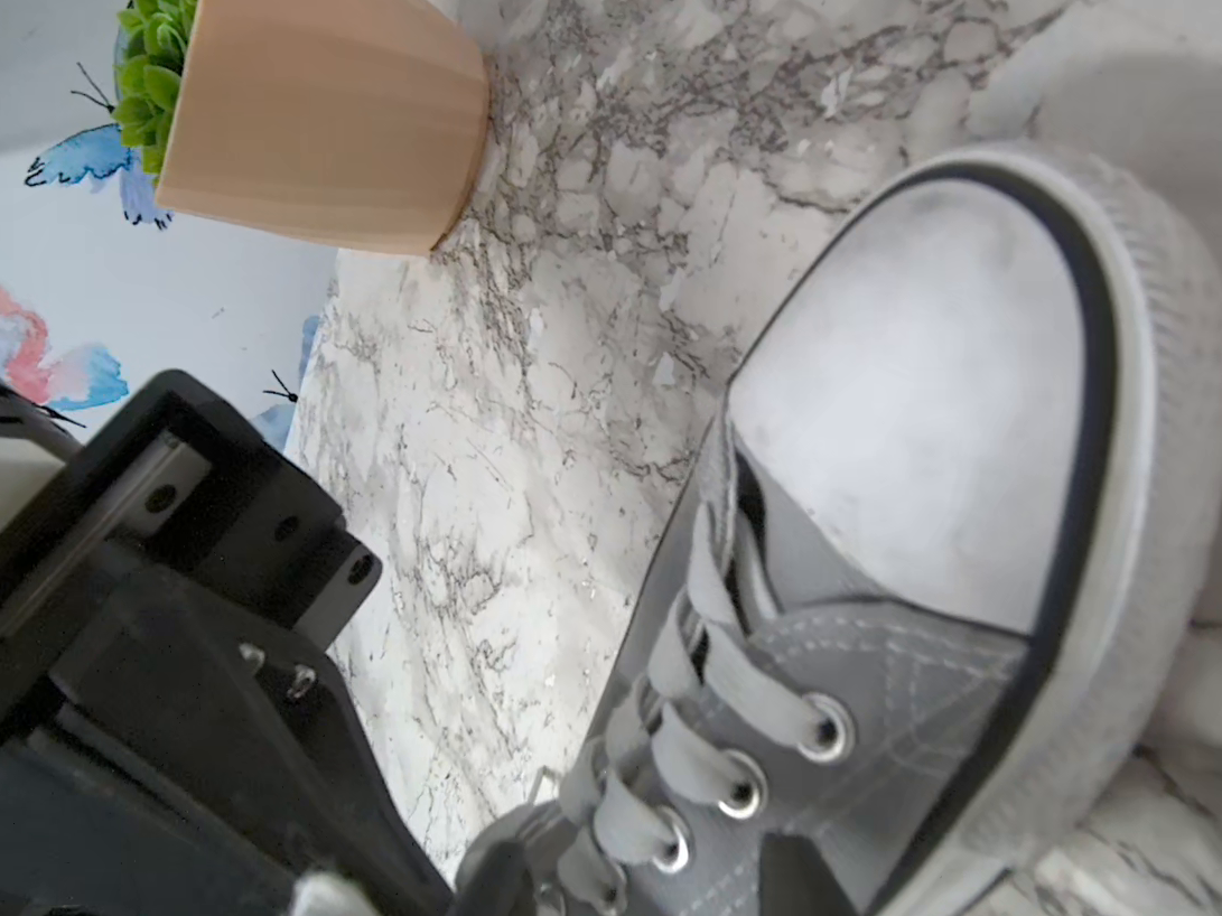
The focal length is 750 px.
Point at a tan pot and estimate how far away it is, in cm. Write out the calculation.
Position in the image: (327, 137)
Edge pixels: (192, 34), (488, 97)
Span in pixels = √((488 - 192)² + (97 - 34)²) = 303 px
Real span ≈ 12.5 cm
Depth = focal length × real span / span in pixels = 750 × 12.5 / 303 = 30.9 cm
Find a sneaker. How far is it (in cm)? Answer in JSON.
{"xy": [925, 580], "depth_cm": 9.8}
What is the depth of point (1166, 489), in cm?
8.9
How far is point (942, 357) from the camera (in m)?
0.100
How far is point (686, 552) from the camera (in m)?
0.147
